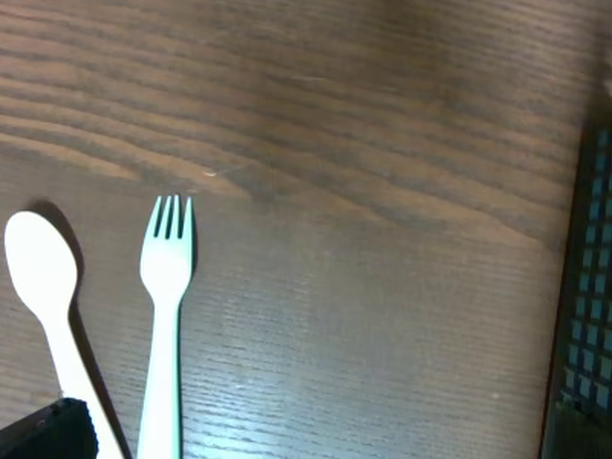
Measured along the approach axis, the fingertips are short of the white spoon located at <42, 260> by 0.15 meters.
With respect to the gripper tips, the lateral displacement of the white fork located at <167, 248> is 0.08 meters left.
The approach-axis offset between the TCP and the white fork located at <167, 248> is 0.16 meters.
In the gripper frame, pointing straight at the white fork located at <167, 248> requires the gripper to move down.
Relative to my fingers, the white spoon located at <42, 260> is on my left.
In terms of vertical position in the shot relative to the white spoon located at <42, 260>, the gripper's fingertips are further down.
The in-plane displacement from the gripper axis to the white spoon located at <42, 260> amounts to 0.14 meters left and 0.04 meters down.
